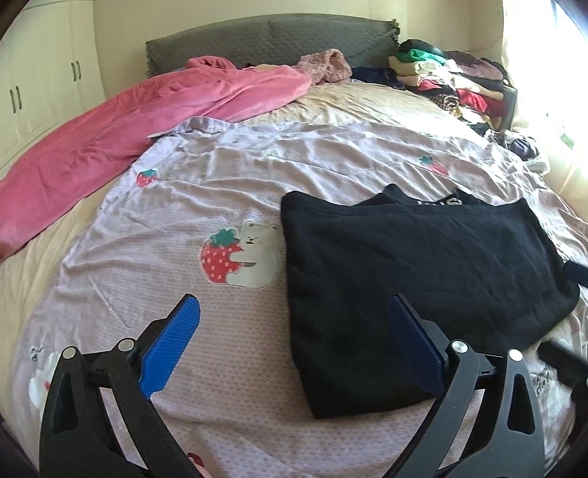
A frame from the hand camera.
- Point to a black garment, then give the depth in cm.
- <417, 265>, 19.6cm
